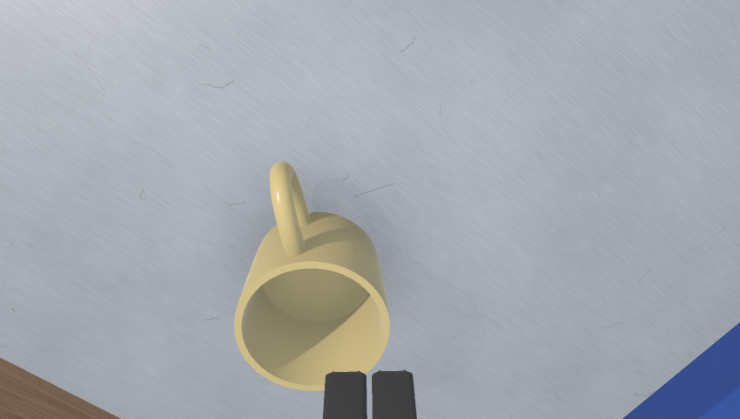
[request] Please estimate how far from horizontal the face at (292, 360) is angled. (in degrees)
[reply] 89
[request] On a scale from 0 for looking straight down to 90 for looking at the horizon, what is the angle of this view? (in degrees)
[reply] 24
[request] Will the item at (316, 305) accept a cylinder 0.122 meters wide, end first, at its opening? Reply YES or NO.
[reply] NO
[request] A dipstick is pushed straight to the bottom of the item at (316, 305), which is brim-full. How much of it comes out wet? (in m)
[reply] 0.053
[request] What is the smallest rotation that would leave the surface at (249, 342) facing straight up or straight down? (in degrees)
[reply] 88
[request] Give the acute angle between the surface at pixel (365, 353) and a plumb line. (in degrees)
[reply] 1
